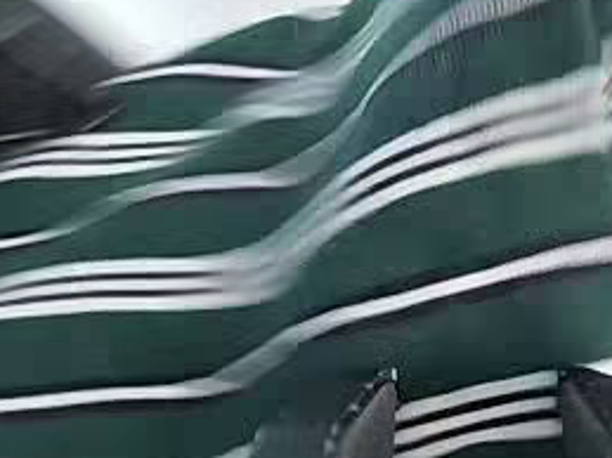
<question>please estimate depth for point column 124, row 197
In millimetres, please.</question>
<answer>172</answer>
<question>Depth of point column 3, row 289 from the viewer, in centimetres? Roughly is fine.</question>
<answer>16</answer>
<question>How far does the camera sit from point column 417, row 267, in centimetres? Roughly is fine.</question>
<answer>11</answer>
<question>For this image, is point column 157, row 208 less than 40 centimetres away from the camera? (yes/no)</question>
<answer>Yes</answer>
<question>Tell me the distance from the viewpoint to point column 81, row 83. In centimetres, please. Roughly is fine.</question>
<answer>19</answer>
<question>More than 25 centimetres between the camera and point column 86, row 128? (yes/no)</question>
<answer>No</answer>
